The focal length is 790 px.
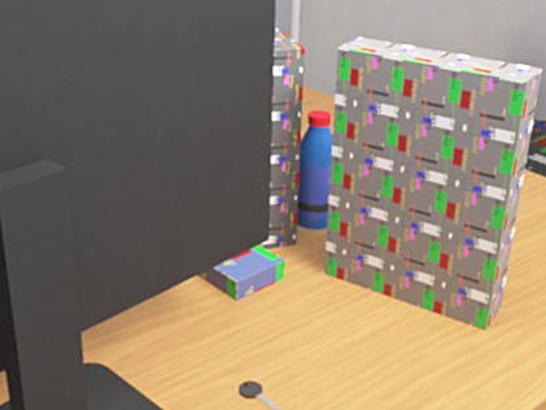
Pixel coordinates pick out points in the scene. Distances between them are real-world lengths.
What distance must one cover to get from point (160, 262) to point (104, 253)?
0.219ft

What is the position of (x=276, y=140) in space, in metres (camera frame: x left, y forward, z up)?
(-0.005, 0.963, 0.079)

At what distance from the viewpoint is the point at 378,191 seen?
890 millimetres

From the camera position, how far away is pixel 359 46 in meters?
0.854

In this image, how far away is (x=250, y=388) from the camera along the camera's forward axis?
779 millimetres

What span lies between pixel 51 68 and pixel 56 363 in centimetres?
23.1

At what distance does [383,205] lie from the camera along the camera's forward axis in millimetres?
894

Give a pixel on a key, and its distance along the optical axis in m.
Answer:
[256,392], 0.774 m

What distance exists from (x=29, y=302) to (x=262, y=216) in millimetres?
280

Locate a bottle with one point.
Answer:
[315,171]

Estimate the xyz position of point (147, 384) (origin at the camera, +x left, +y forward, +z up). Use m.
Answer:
(0.124, 0.783, -0.177)

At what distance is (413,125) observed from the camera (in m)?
0.836

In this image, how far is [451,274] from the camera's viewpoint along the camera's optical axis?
34.57 inches

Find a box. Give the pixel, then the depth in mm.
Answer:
[427,175], 849 mm

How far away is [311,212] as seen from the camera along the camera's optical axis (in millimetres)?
1069

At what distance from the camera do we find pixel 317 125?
102.6 cm
